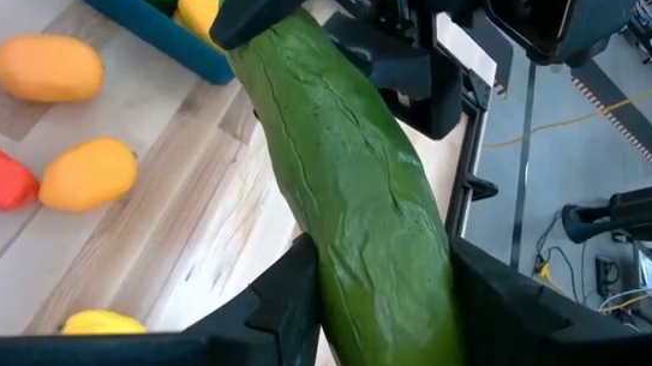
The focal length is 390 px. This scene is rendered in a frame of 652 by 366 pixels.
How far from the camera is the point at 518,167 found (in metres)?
2.380

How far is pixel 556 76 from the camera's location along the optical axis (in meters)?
2.987

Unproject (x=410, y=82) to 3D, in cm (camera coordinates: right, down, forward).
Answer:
(3.9, -4.6, 17.6)

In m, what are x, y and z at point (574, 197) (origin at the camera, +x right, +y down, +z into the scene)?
(1.758, 0.102, 2.643)

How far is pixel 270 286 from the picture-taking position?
7.5 centimetres

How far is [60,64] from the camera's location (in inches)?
13.25

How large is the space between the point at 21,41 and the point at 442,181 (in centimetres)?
53.7

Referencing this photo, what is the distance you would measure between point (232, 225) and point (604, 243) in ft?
10.228

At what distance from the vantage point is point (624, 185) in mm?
3103

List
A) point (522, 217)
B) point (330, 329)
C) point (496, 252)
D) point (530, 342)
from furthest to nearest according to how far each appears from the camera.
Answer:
point (522, 217)
point (496, 252)
point (330, 329)
point (530, 342)

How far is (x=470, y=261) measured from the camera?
87mm

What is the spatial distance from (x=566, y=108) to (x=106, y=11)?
3314 millimetres

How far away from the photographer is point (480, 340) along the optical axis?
0.270 ft

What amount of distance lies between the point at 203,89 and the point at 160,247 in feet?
0.602

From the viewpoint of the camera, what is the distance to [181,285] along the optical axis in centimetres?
38.6

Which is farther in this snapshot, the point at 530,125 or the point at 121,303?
the point at 530,125

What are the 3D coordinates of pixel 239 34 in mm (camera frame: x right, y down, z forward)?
(-28, -48, 128)

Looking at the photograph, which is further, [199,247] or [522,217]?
[522,217]

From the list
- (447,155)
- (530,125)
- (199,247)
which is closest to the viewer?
(199,247)

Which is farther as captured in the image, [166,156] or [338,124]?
[166,156]

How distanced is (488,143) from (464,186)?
6.005 feet

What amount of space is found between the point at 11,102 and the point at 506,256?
7.233 ft

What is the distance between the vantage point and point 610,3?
0.423ft
